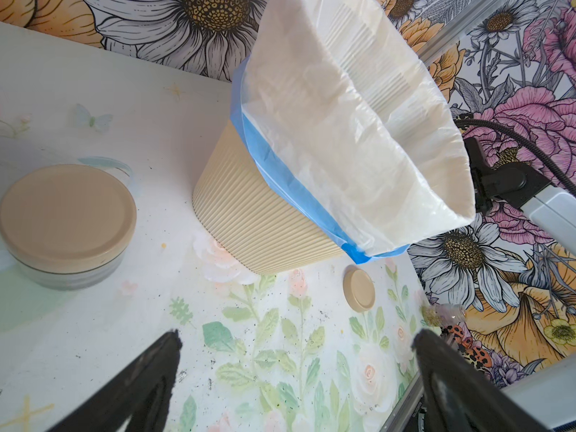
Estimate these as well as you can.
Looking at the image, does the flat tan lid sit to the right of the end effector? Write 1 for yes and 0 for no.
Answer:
0
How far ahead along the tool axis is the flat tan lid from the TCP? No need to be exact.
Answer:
10 cm
